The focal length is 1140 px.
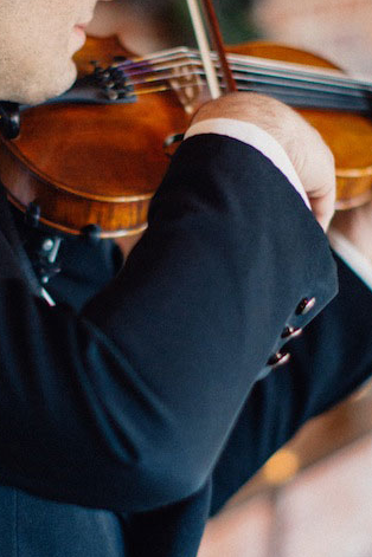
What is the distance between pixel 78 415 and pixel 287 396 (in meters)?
0.51

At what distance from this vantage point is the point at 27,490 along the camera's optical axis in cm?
76

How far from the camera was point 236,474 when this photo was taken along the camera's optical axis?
1.22 m

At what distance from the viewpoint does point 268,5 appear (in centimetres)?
256

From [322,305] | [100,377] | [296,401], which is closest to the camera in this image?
[100,377]

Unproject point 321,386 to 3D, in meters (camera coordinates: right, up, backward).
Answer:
(0.14, -0.11, -1.18)

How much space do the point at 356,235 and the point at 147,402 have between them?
52 centimetres

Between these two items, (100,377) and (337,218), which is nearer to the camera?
(100,377)

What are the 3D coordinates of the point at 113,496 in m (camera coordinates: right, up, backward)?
(-0.05, -0.15, -0.75)

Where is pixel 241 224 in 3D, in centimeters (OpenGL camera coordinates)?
(4, 4, -77)

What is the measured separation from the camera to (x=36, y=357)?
0.72m

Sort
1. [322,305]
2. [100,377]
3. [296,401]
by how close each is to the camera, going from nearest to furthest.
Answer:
[100,377] → [322,305] → [296,401]

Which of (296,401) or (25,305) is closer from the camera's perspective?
(25,305)

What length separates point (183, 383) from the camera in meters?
0.72

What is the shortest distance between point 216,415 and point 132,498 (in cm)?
8

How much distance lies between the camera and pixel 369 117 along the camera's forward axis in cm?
128

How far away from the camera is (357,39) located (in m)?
2.88

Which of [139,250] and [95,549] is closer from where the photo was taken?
[139,250]

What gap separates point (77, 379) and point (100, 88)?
55cm

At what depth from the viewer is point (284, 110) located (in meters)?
0.87

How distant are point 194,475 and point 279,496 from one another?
2144 mm

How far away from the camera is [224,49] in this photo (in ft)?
4.15

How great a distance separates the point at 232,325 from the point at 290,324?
12 cm
